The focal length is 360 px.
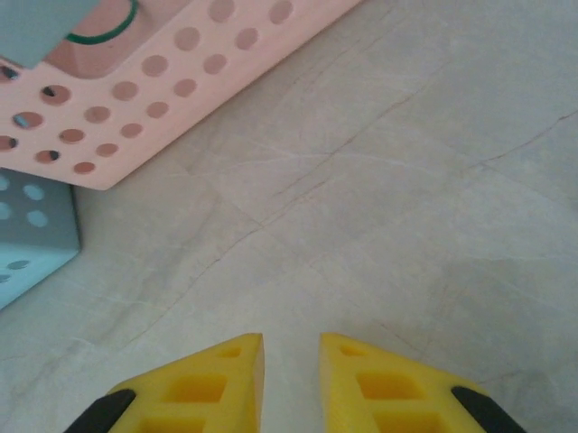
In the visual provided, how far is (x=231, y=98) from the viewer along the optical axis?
0.501 feet

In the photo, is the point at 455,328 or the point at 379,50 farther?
the point at 379,50

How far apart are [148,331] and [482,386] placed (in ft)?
0.402

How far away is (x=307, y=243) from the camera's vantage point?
4.89 inches

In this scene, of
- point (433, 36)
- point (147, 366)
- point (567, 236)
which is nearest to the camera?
point (567, 236)

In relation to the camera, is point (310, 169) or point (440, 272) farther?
point (310, 169)

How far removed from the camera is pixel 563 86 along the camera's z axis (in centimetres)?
9.9

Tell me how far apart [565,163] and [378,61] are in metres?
0.066

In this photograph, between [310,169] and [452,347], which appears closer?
[452,347]

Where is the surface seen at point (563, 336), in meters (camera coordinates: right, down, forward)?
(0.070, 0.030, 0.089)

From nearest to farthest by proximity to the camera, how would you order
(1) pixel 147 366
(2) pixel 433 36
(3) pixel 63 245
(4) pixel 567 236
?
(4) pixel 567 236
(2) pixel 433 36
(1) pixel 147 366
(3) pixel 63 245

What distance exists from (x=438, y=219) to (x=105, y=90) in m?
0.115

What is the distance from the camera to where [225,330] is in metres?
0.132

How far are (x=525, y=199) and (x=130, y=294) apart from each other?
0.501 feet

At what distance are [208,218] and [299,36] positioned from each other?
0.079 m

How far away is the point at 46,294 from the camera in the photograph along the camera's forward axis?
0.601 ft

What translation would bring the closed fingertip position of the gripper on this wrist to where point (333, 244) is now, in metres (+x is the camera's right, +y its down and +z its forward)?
(0.015, -0.026, 0.027)

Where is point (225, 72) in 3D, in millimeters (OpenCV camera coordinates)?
(-22, -55, 133)

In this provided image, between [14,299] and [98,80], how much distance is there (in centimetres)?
14.2

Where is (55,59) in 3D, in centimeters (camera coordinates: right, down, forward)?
(-6.4, -4.4, 9.9)

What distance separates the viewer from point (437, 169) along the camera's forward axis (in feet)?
0.360

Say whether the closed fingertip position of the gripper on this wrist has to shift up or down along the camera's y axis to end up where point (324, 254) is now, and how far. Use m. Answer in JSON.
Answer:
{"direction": "up", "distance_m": 0.022}

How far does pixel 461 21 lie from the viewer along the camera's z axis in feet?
0.379

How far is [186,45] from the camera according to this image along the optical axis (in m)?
0.114

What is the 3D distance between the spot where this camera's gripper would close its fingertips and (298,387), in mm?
31

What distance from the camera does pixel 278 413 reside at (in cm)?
11.7

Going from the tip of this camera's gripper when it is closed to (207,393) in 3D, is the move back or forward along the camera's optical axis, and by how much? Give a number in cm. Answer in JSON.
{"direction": "back", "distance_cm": 2.0}
